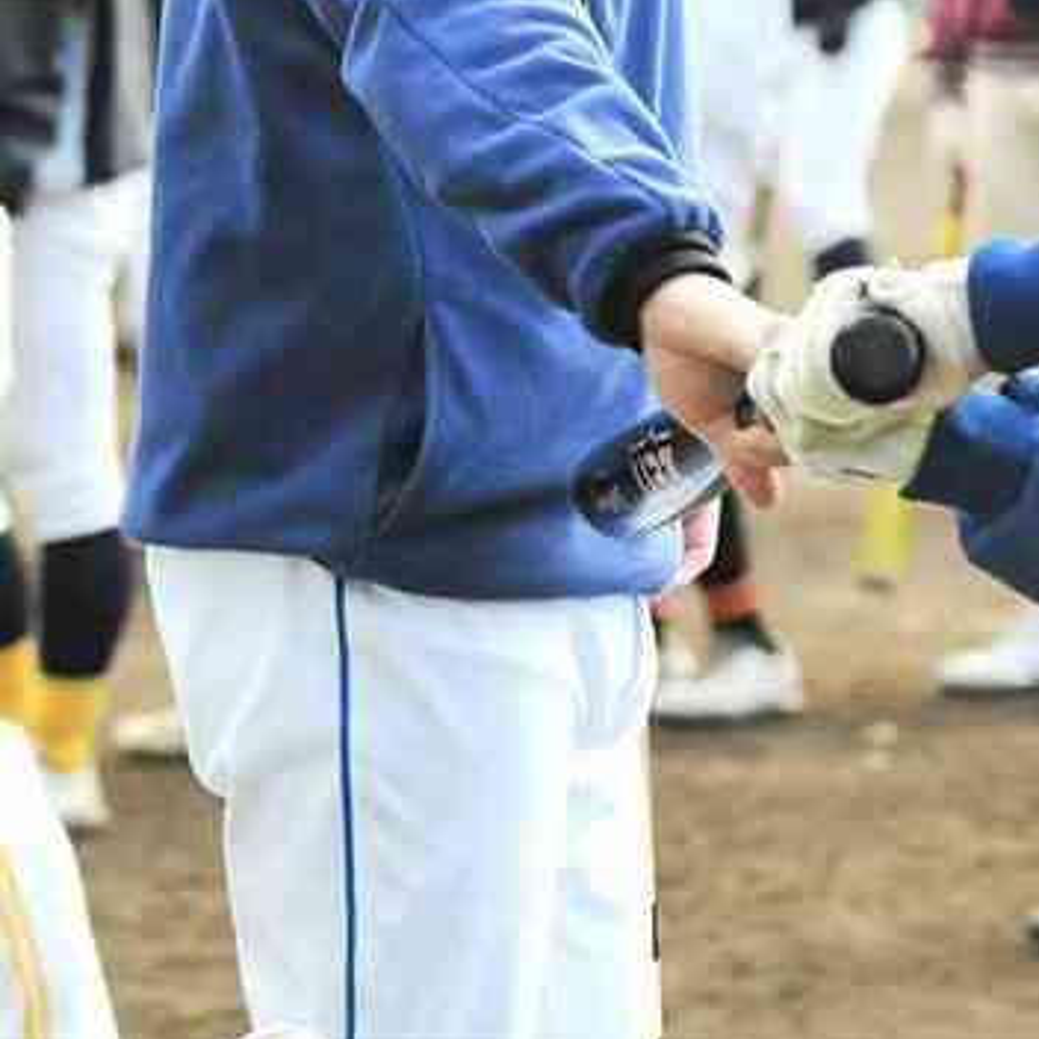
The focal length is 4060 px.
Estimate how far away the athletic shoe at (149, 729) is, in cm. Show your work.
Edge pixels: (112, 734), (185, 734)
True size across the line of sight ≈ 14.8 cm
Size in pixels = 185 - 112 = 73 px
Distance from the camera = focal length * true size / size in pixels = 4060 * 14.8 / 73 = 823.1 cm
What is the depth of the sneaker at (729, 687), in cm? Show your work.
Edge pixels: (657, 688), (803, 687)
True size across the line of sight ≈ 30.9 cm
Size in pixels = sqrt((803 - 657)^2 + (688 - 687)^2) = 146 px
Distance from the camera = focal length * true size / size in pixels = 4060 * 30.9 / 146 = 859.3 cm
